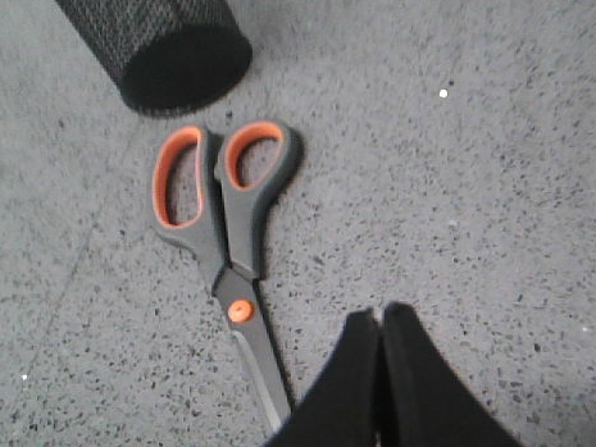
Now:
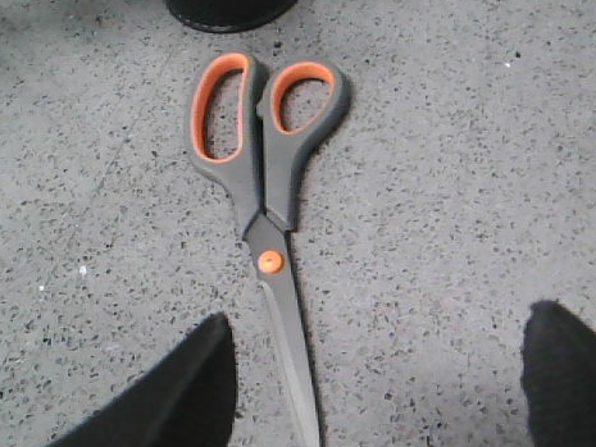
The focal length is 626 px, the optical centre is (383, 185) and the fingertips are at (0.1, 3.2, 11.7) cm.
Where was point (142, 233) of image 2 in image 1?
[117, 308]
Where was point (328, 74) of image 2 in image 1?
[277, 130]
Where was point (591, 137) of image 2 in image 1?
[529, 142]
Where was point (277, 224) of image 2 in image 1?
[243, 275]
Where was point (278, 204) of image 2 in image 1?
[242, 256]
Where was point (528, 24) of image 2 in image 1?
[457, 56]
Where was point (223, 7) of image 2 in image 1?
[174, 91]
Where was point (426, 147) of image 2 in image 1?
[377, 180]
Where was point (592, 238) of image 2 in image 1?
[545, 233]
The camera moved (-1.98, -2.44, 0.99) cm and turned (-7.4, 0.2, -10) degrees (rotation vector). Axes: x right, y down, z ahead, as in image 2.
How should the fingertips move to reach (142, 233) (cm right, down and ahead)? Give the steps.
In image 1: (117, 308)
Lens distortion: small
Without the rotation = (117, 308) rotated by (7.4, -0.2, 10) degrees = (107, 179)
Parallax in y = 179 - 233 = -54 px
Pixels from centre = 179 - 185 = -6 px
Depth = (focal length * move down - pixels from centre * move ahead) / parallax = (626 * (-2.44) - (-6) * 0.99) / (-54) = (-1527.44 - (-5.94)) / (-54) = -1521.5 / (-54) = 28.2 cm
Right of the camera = (x - centre x) * depth / focal length = (142 - 383) * 28.2 / 626 = -10.9 cm
Down from the camera = (y - centre y) * depth / focal length = (233 - 185) * 28.2 / 626 = 2.2 cm
From the fingertips = (right, down, depth) - fingertips = (-10.9, 2.2, 28.2) - (0.1, 3.2, 11.7) = (-11.0, -1.0, 16.5) cm
Between the fingers? no
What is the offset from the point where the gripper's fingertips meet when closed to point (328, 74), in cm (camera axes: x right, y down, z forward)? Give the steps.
In image 1: (277, 130)
Lens distortion: small
Without the rotation = (277, 130) rotated by (7.4, -0.2, 10) degrees = (291, 29)
Parallax in y = 29 - 74 = -45 px
Pixels from centre = 29 - 185 = -156 px
Depth = (focal length * move down - pixels from centre * move ahead) / parallax = (626 * (-2.44) - (-156) * 0.99) / (-45) = (-1527.44 - (-154.44)) / (-45) = -1373 / (-45) = 30.5 cm
Right of the camera = (x - centre x) * depth / focal length = (328 - 383) * 30.5 / 626 = -2.7 cm
Down from the camera = (y - centre y) * depth / focal length = (74 - 185) * 30.5 / 626 = -5.4 cm
From the fingertips = (right, down, depth) - fingertips = (-2.7, -5.4, 30.5) - (0.1, 3.2, 11.7) = (-2.8, -8.6, 18.8) cm
Between the fingers? no
